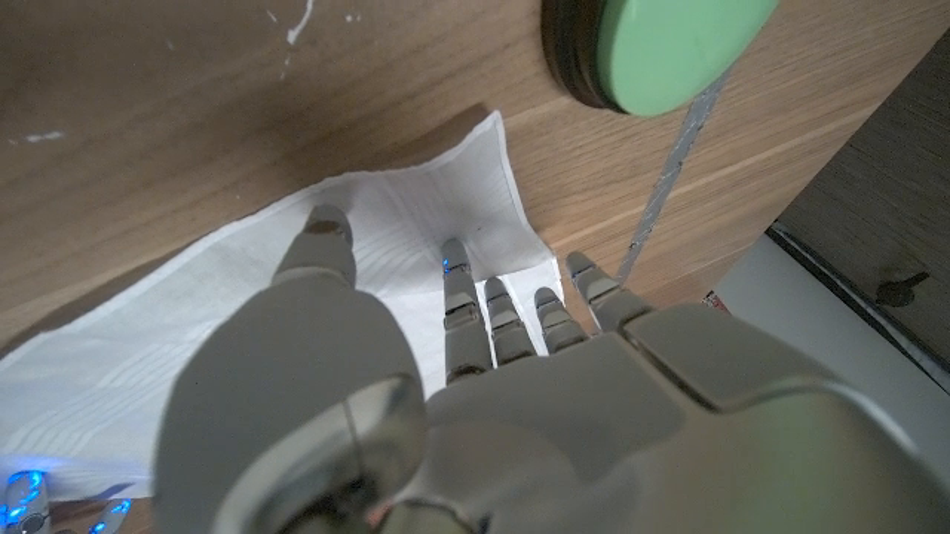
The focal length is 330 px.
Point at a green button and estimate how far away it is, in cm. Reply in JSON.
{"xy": [670, 43], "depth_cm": 11.6}
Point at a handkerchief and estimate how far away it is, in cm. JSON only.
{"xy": [223, 279], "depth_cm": 15.1}
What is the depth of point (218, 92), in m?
0.105
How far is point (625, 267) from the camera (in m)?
0.329
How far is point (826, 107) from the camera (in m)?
0.253
